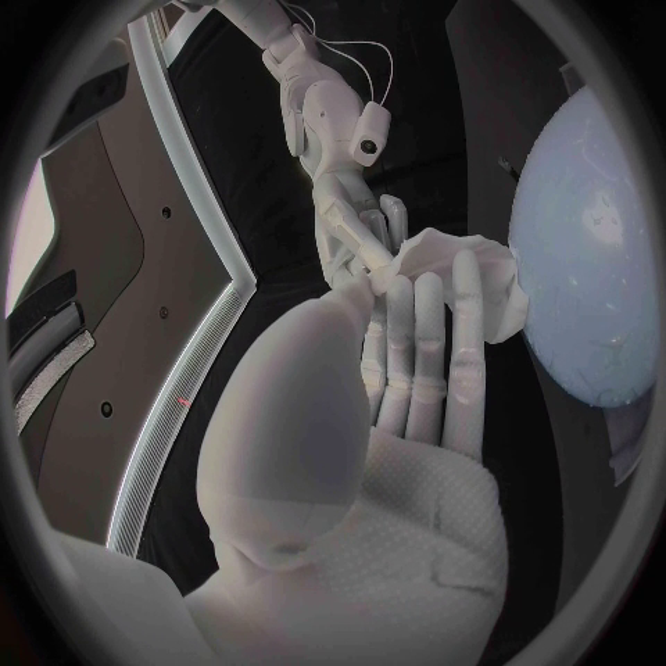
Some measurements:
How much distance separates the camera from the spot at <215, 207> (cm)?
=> Roughly 122.4 centimeters from the viewpoint.
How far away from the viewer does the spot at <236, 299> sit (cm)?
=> That's 147.2 centimeters.
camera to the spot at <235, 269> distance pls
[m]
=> Close to 1.455 meters.
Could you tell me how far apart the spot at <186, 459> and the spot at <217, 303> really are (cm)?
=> I'd say 93.3 centimeters.
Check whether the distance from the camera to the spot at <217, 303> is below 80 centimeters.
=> No
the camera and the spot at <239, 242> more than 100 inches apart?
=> No
